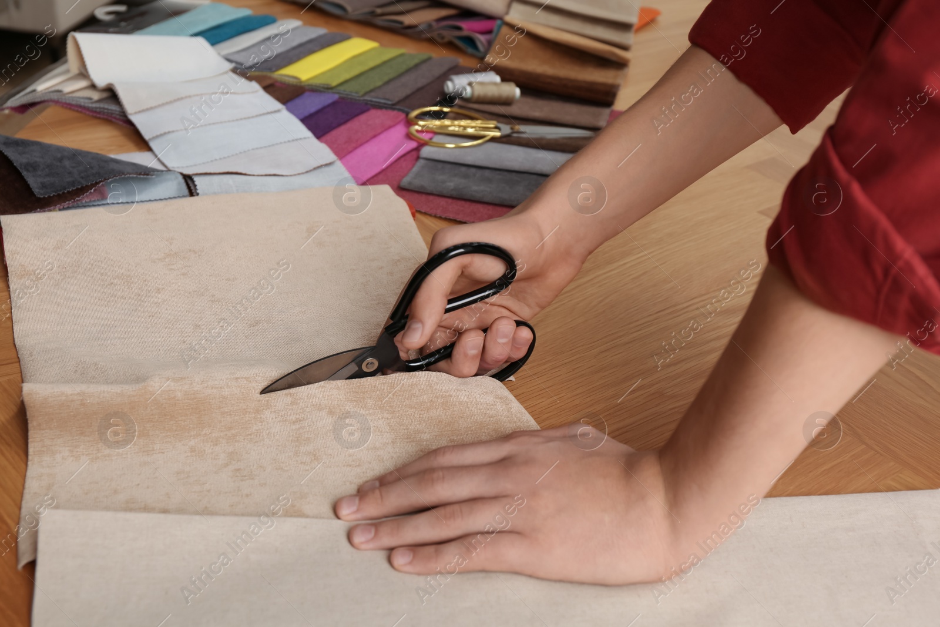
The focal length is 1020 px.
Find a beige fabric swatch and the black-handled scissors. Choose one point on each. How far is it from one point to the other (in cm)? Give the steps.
Beige fabric swatch: pixel (244, 438), depth ≈ 61.7 cm
Black-handled scissors: pixel (399, 322), depth ≈ 66.3 cm
Difference across the image ≈ 11.4 cm
Depth difference = 66.3 − 61.7 = 4.6 cm
Total distance = √(difference across the image² + depth difference²) = √(11.4² + 4.6²) = 12.3 cm
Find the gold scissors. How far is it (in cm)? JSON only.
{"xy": [479, 128], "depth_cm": 97.9}
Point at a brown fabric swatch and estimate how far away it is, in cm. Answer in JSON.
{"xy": [557, 67], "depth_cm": 110.6}
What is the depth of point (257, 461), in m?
0.611
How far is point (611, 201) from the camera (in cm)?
71.9
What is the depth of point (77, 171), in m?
0.809
